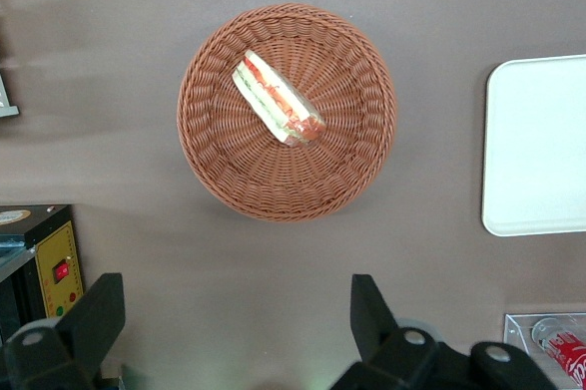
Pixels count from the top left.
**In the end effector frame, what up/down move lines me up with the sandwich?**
Approximately 6.9 centimetres up.

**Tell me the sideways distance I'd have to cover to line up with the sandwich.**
Roughly 2.4 centimetres to the right.

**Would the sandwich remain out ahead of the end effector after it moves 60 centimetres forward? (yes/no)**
no

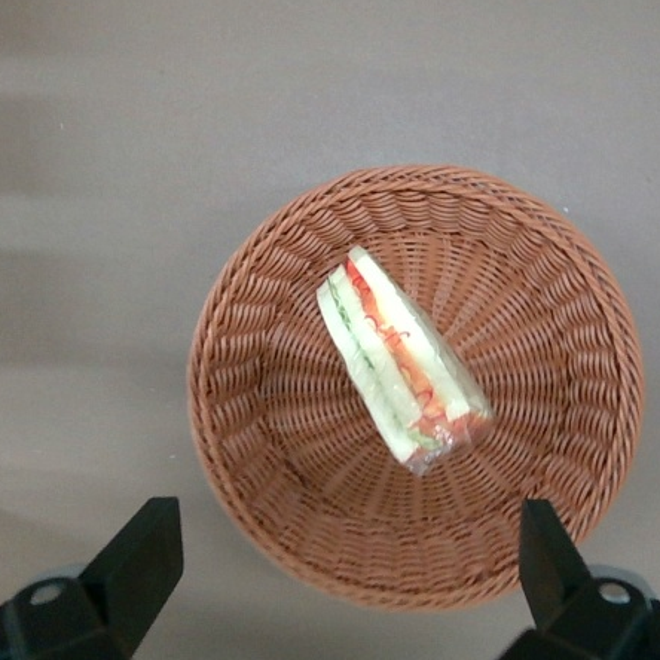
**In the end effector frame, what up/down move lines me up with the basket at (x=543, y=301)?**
Approximately 2.7 centimetres up.

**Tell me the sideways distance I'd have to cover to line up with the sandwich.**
Roughly 1.3 centimetres to the right.

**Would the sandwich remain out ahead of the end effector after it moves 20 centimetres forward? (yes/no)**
no

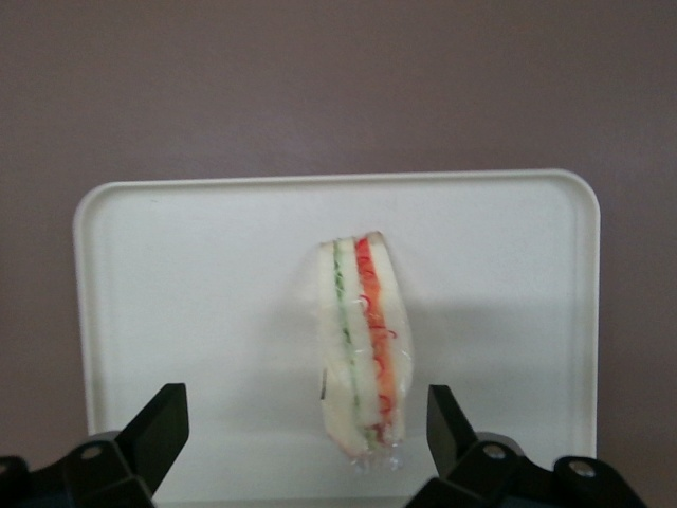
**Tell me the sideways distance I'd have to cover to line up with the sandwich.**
Roughly 2.4 centimetres to the right.

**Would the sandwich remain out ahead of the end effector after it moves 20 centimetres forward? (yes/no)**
no

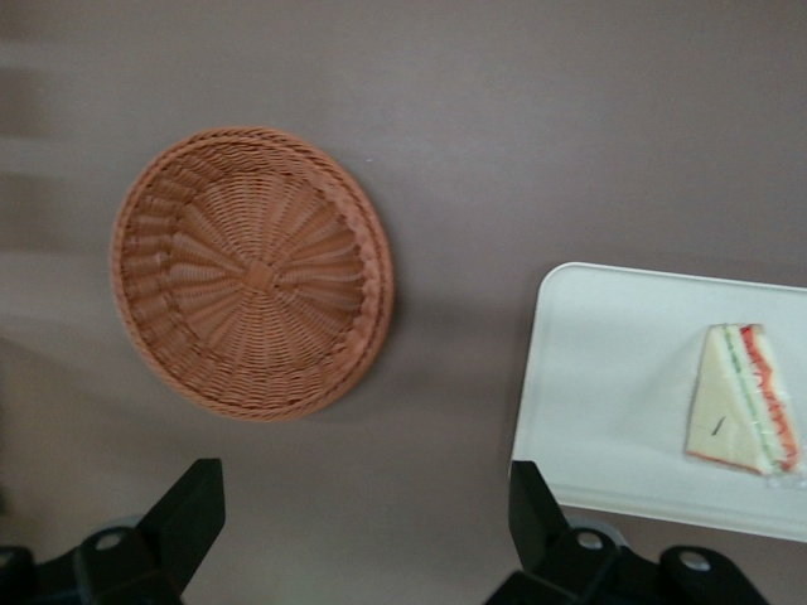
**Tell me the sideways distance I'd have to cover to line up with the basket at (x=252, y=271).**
Roughly 15.0 centimetres to the left.

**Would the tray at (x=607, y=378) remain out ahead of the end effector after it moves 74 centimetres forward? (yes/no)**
no

